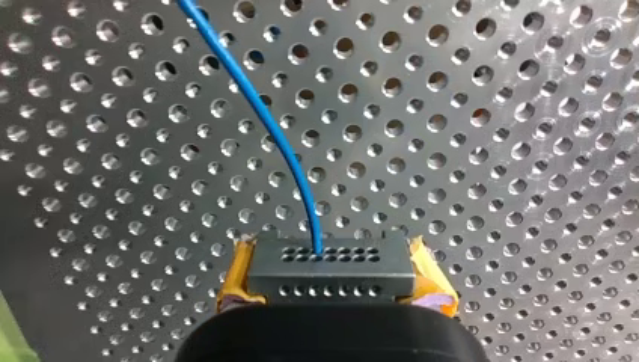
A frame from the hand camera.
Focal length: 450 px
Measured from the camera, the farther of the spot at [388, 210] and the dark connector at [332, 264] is the spot at [388, 210].
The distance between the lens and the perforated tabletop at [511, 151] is 223 mm.
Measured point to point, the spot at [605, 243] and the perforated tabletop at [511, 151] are 83 mm apart.
